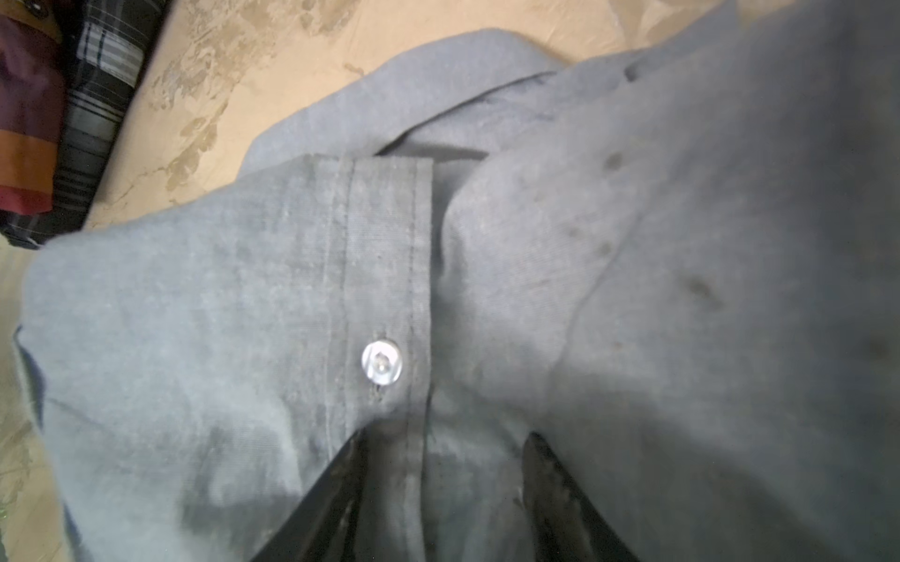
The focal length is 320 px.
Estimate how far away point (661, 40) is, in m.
0.112
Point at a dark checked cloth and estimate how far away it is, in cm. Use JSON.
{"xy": [108, 45], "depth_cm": 25.0}
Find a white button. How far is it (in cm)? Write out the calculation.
Pixel: (382, 359)
Endpoints: (363, 369), (401, 356)
Size in the image = sqrt((401 - 363)^2 + (369 - 356)^2) = 40 px
Actual size: about 1.2 cm
Depth = focal length * actual size / size in the image = 320 * 1.2 / 40 = 9.6 cm
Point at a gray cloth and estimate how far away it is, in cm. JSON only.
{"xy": [617, 252], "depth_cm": 9.2}
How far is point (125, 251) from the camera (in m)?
0.104
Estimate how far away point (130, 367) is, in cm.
10.3
